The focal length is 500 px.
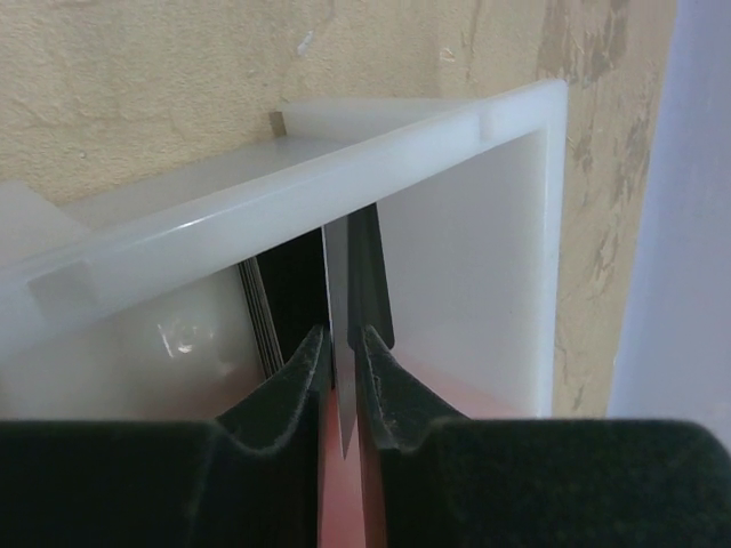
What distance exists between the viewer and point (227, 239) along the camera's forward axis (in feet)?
0.244

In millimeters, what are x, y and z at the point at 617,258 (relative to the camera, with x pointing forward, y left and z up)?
(399, -199, 12)

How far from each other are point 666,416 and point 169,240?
1.744 feet

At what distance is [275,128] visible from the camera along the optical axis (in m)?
0.163

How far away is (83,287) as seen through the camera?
6.2cm

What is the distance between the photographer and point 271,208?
7.8 cm

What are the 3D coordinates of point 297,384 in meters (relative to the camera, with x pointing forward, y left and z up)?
(0.095, 0.013, -0.021)

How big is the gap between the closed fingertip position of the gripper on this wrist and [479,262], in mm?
49

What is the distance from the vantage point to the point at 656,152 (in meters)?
0.399

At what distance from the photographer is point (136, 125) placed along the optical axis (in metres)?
0.133

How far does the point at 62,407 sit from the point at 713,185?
0.458 m

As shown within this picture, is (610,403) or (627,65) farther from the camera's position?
(610,403)

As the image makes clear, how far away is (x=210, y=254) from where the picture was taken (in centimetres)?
7.3

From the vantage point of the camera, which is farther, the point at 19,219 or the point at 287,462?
the point at 19,219

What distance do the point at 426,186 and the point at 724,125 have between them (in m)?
0.344

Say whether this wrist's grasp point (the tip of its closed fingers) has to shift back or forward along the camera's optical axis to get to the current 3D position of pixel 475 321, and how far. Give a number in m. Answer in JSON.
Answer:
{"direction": "forward", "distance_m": 0.022}

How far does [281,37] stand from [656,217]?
0.384m

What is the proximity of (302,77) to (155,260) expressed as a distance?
4.59 inches

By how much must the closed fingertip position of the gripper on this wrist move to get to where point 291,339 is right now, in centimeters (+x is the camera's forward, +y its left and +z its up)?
(3.0, 2.0, -0.6)

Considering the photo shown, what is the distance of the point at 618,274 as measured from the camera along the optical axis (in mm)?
408

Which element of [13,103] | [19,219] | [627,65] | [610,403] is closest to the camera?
[19,219]

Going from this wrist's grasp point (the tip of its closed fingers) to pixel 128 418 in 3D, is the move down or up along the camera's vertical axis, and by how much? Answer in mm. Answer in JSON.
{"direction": "down", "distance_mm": 27}

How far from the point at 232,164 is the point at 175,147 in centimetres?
1.8

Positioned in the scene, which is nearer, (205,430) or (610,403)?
(205,430)

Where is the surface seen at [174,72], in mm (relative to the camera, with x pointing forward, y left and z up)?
(137, 54, 56)

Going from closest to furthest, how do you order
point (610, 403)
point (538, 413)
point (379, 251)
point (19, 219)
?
point (19, 219)
point (538, 413)
point (379, 251)
point (610, 403)

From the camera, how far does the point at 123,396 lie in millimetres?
148
